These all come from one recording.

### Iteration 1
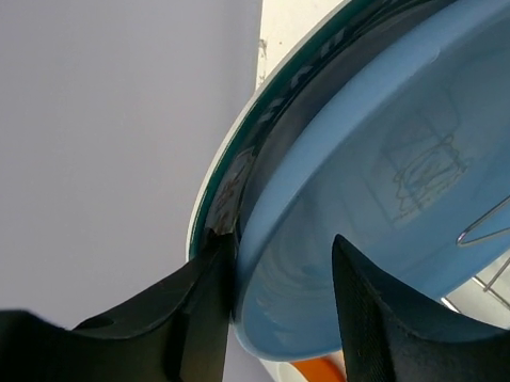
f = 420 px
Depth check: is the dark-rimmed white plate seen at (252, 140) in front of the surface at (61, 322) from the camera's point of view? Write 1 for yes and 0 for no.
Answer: 1

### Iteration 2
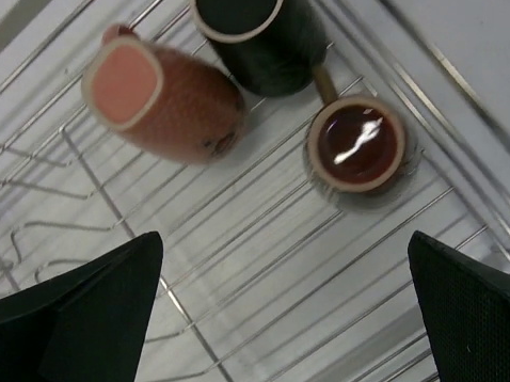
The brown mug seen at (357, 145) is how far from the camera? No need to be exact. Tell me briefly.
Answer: 18 cm from the camera.
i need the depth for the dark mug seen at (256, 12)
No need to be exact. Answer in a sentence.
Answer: I'd estimate 20 cm.
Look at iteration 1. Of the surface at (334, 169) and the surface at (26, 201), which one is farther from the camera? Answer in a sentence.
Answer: The more distant is the surface at (26, 201).
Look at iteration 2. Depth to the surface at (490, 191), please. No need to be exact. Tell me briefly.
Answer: 26 cm.
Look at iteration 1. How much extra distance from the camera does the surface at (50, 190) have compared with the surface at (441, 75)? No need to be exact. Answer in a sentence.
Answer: It's 31 cm deeper.
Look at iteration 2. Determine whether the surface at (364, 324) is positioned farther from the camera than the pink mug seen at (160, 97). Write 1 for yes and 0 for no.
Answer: 1
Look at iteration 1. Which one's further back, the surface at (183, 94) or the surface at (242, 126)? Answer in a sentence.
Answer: My answer is the surface at (183, 94).
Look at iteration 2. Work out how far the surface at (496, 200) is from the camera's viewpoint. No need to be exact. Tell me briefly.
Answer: Approximately 26 cm.
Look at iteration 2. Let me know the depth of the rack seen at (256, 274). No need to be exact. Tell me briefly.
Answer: Approximately 30 cm.
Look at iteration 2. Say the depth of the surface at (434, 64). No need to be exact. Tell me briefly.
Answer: Roughly 27 cm from the viewpoint.
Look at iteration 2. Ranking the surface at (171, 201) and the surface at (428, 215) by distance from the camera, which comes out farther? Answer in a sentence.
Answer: The surface at (171, 201) lies farther out.
